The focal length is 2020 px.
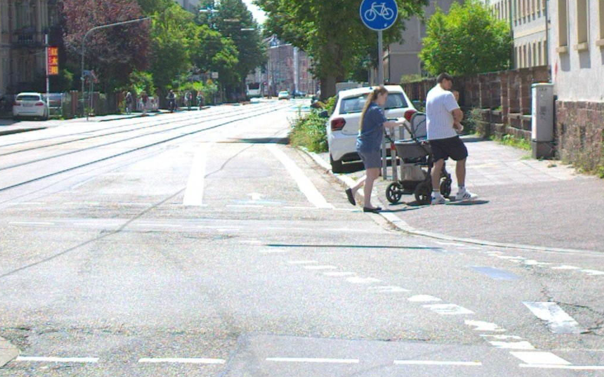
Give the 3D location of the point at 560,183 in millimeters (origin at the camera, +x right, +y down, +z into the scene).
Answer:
(3533, -66, 27650)

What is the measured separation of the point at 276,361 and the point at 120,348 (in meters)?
1.03

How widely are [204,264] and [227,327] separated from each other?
184 inches

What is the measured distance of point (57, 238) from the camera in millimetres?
20042

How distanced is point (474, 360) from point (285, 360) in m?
1.09

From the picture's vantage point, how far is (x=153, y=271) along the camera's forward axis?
660 inches

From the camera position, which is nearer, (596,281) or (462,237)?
(596,281)

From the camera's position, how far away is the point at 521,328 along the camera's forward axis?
510 inches

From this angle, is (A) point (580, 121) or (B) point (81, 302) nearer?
(B) point (81, 302)

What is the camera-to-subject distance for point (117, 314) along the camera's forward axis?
13.4 metres

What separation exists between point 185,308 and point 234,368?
8.54 ft

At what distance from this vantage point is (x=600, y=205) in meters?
23.1

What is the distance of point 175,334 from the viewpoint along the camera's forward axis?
12.2m

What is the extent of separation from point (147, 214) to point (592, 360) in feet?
42.7

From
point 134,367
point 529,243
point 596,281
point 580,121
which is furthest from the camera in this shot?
point 580,121

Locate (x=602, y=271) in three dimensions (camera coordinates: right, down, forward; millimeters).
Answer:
(2524, 693, 16980)

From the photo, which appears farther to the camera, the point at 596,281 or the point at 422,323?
the point at 596,281

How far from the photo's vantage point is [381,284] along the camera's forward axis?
15.4 m

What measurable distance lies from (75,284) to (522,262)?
439 cm

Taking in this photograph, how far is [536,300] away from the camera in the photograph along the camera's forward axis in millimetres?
14366

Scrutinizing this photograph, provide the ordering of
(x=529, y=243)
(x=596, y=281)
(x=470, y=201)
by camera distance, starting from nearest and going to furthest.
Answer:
(x=596, y=281)
(x=529, y=243)
(x=470, y=201)

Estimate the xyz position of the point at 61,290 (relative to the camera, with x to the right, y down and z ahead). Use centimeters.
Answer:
(-180, 76, 1517)

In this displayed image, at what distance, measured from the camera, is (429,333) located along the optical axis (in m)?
12.5
